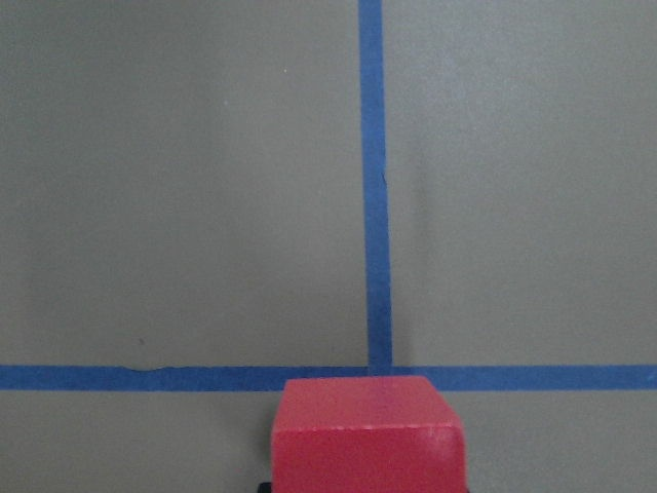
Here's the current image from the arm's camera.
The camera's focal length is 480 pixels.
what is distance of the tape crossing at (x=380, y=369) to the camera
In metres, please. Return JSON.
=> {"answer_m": 0.195}
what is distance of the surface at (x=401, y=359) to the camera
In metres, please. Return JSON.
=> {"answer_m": 0.195}
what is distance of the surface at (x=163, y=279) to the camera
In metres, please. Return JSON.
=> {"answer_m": 0.198}
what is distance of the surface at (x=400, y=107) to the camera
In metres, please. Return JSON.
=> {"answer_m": 0.203}
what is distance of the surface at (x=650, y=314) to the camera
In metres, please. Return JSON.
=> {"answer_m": 0.196}
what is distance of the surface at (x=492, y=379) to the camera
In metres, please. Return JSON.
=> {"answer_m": 0.194}
